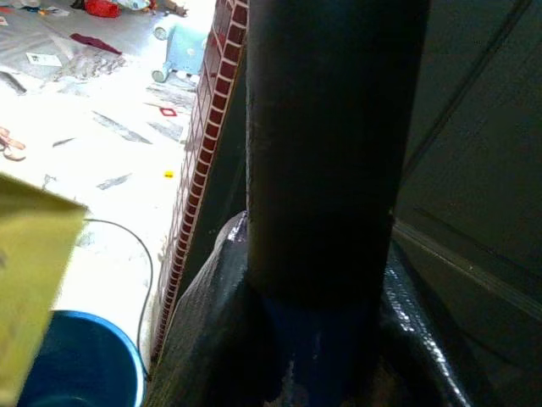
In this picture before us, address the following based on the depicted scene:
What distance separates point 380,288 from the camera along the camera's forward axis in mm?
62

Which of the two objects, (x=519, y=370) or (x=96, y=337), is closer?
(x=519, y=370)

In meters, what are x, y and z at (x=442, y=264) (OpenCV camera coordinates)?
(0.198, 0.076, 0.396)

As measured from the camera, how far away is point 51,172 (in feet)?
3.726

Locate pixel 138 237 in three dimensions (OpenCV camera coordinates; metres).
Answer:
(-0.399, 0.117, 1.042)

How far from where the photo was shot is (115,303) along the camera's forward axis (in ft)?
2.851

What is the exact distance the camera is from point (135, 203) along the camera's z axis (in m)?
1.144

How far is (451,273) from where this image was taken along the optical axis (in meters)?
0.396

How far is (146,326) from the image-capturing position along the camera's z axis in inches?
33.63

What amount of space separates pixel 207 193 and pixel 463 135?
0.996ft

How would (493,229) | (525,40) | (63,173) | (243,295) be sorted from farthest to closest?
(63,173), (493,229), (525,40), (243,295)

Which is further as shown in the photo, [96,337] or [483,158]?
[96,337]

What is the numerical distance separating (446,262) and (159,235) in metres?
0.870

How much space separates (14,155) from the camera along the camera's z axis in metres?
1.143

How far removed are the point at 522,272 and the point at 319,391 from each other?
0.400 meters

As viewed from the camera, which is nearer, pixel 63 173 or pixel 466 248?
pixel 466 248

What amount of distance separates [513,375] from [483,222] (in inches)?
8.82

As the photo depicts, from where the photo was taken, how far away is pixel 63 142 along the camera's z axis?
1272 millimetres

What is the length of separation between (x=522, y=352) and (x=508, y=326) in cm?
4.0

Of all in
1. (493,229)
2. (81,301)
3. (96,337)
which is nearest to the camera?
(493,229)

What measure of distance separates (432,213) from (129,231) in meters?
0.912

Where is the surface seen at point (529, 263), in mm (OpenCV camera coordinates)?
(269, 67, 357)

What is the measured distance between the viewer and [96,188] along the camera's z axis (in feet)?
3.754
